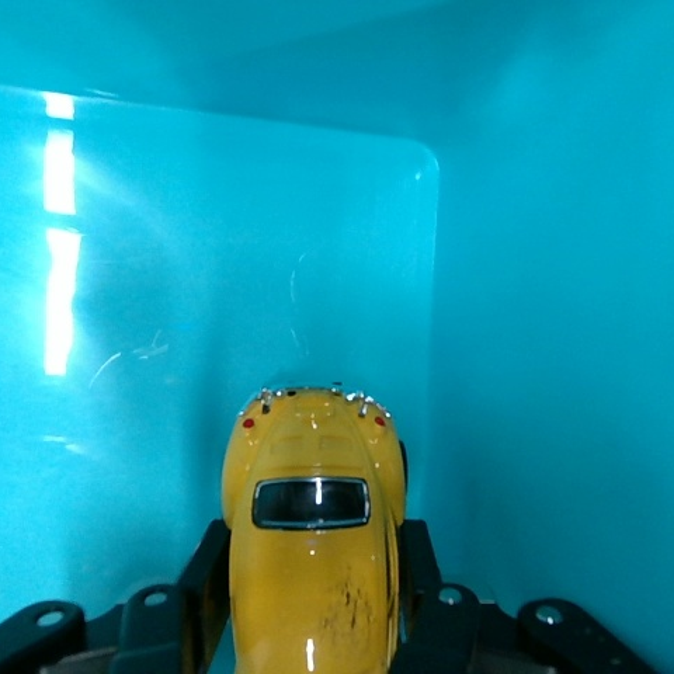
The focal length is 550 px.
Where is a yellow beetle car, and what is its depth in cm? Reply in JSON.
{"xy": [313, 473], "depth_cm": 13.2}
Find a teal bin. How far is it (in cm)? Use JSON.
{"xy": [466, 211], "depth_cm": 15.5}
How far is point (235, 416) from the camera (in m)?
0.163
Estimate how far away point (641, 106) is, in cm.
9.9
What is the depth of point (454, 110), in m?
0.150
